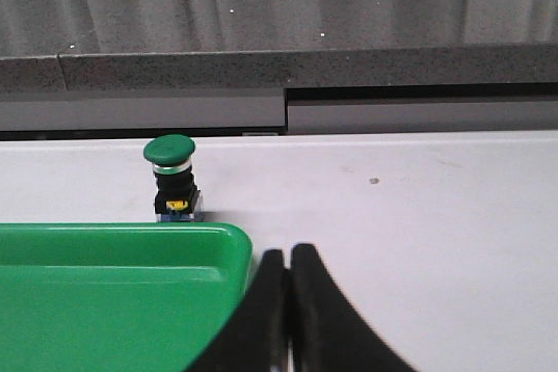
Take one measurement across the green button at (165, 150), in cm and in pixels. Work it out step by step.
Actual span ≈ 3.6 cm
Edge pixels: (143, 150), (193, 150)
Apparent span = 193 - 143 = 50 px
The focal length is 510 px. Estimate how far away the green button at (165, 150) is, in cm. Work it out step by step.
Distance = focal length × actual span / apparent span = 510 × 3.6 / 50 = 36.7 cm
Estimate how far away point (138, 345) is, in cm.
31.5
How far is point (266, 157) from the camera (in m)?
0.51
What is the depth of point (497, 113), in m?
0.54
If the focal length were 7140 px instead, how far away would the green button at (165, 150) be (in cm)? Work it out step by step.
Distance = focal length × actual span / apparent span = 7140 × 3.6 / 50 = 514.1 cm
